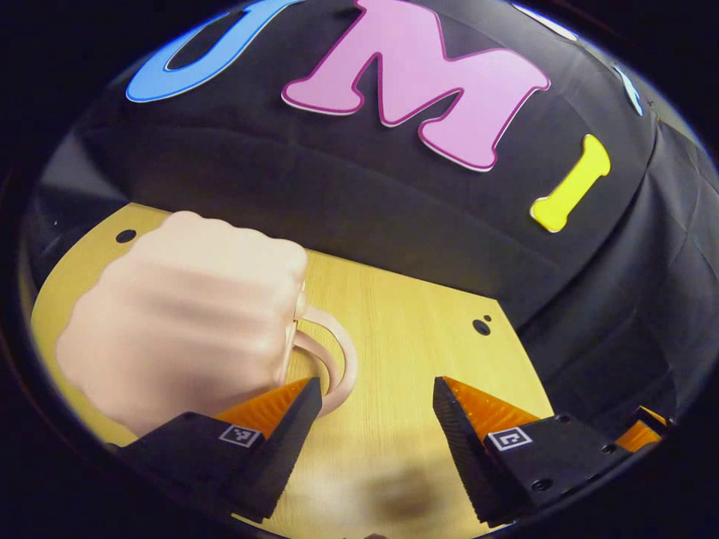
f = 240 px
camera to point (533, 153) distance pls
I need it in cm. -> The camera sees point (533, 153) at a depth of 29.5 cm.
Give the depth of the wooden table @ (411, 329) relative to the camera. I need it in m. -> Looking through the camera, the wooden table @ (411, 329) is about 0.465 m away.
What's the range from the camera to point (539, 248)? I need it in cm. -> Seen from the camera, point (539, 248) lies at a depth of 46.6 cm.
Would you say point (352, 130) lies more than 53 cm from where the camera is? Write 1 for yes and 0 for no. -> 0
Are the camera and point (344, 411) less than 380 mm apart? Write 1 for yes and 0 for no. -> 1
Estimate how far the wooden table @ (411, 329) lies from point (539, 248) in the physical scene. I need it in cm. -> A straight line from point (539, 248) to the wooden table @ (411, 329) would be 39.1 cm long.
